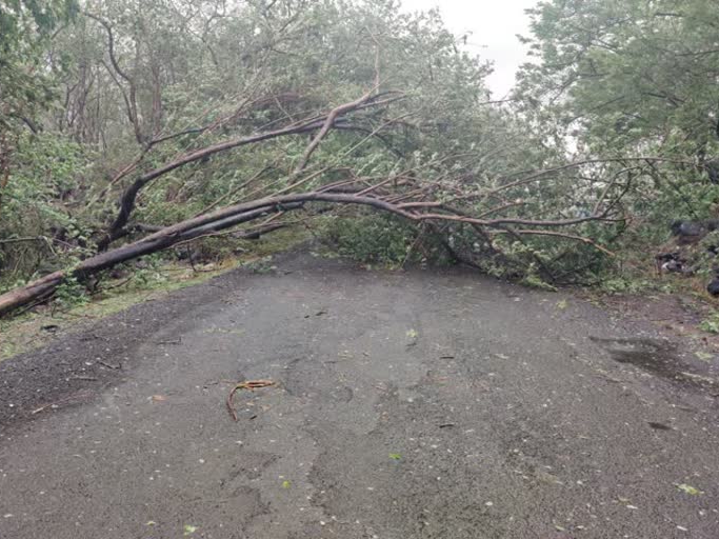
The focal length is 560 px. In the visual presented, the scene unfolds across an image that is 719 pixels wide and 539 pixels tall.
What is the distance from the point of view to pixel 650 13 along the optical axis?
8.48m

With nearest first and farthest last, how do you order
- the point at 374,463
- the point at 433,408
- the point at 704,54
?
the point at 374,463, the point at 433,408, the point at 704,54

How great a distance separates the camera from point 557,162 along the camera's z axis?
24.1 feet

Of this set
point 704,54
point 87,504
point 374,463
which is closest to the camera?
point 87,504

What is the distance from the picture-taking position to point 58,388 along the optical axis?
3.70 meters

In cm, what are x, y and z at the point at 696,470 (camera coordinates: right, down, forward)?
(177, 105, 298)

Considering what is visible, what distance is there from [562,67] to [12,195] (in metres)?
12.6

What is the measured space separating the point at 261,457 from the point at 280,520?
56cm

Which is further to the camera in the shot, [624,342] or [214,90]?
[214,90]

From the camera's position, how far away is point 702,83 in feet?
26.2

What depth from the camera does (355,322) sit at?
5613mm

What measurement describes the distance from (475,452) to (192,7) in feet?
29.5

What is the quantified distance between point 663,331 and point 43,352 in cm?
558

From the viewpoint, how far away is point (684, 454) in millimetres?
3141

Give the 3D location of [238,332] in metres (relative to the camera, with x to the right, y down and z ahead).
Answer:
(-1.11, 0.57, 5.16)

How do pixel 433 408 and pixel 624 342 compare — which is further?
pixel 624 342

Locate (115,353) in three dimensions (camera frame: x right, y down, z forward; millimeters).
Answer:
(-1910, 654, 4386)

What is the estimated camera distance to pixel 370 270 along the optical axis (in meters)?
8.27

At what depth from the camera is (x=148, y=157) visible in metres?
7.73

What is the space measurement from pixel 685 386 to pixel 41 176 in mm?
6204

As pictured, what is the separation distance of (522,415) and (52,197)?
19.4 feet

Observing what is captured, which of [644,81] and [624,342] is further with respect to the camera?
[644,81]

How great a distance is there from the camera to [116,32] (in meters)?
8.79
